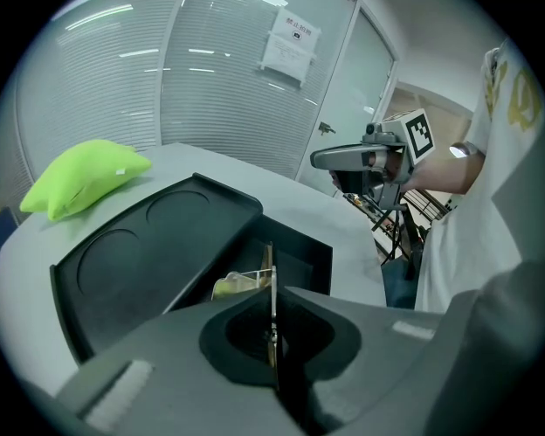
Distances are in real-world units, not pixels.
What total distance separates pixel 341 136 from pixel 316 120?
1.385ft

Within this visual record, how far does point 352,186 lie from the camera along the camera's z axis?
220mm

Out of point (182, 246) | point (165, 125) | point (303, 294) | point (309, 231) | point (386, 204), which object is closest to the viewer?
point (303, 294)

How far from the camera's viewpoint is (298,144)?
99.8 cm

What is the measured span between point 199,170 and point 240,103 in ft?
1.914

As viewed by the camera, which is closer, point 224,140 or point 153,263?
point 153,263

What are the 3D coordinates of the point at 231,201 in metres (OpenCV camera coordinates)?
(-0.059, -0.024, 0.181)

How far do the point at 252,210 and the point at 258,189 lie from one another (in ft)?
0.648

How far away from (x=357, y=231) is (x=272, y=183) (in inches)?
11.42

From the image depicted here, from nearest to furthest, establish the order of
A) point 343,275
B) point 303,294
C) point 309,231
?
point 303,294
point 343,275
point 309,231

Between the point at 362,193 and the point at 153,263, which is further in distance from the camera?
the point at 362,193

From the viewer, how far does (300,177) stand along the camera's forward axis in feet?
4.086

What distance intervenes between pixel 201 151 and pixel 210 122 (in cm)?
27.8

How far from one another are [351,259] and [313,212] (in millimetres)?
151

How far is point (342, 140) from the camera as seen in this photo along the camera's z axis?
116.1 centimetres

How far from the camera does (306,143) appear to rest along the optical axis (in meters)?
1.023

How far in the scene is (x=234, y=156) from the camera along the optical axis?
84.3 centimetres

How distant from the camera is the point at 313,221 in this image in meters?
0.309

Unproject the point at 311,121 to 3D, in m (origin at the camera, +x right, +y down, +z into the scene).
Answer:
(0.307, -0.772, 0.892)

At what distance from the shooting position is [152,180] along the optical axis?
11.13 inches

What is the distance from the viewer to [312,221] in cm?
30.8

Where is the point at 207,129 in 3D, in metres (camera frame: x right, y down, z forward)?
(-0.379, -0.520, 0.646)

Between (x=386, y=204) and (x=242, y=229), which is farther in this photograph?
(x=386, y=204)
